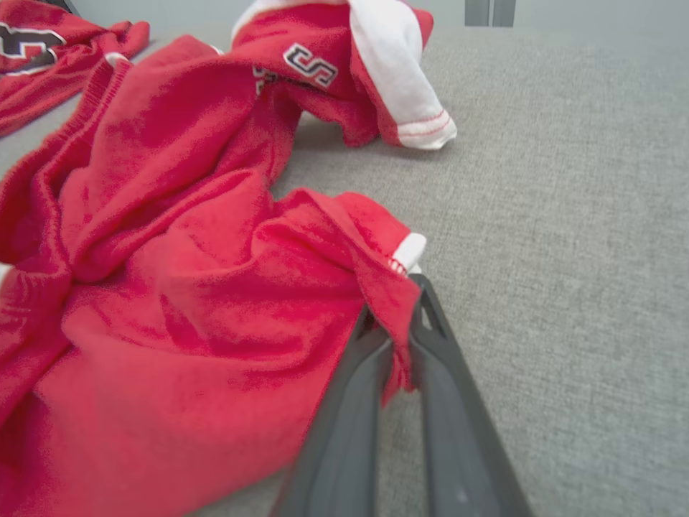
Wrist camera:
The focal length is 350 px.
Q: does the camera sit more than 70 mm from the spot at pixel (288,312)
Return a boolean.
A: True
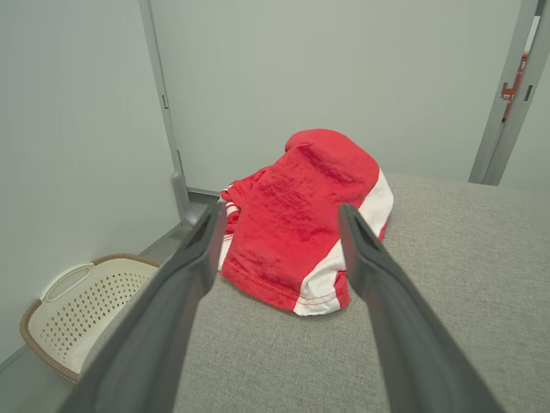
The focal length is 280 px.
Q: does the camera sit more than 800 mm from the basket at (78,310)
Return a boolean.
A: False
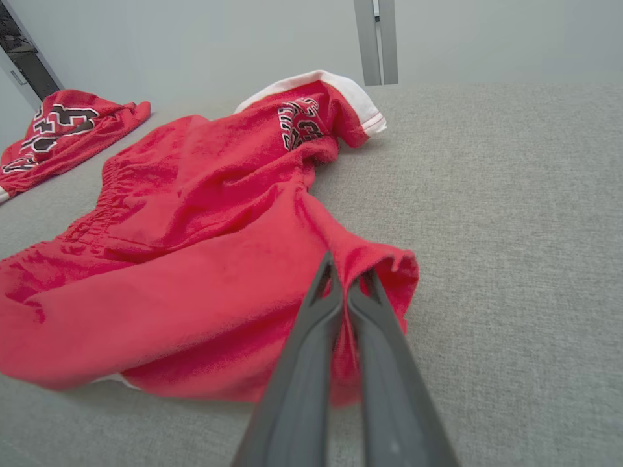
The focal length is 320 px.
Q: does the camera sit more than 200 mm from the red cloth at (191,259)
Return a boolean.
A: False
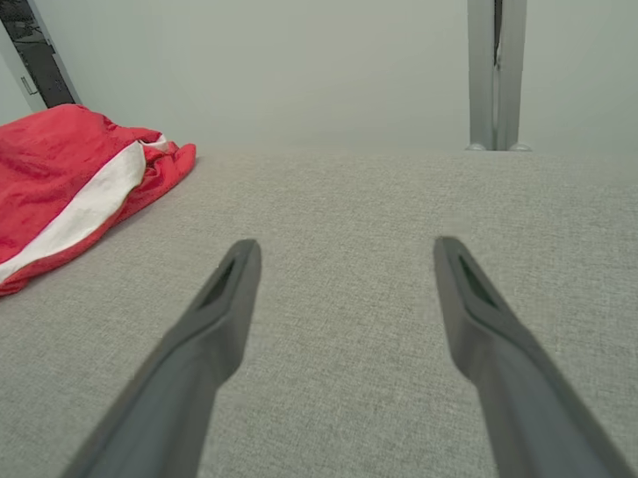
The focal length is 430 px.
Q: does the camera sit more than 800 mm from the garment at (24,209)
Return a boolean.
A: False
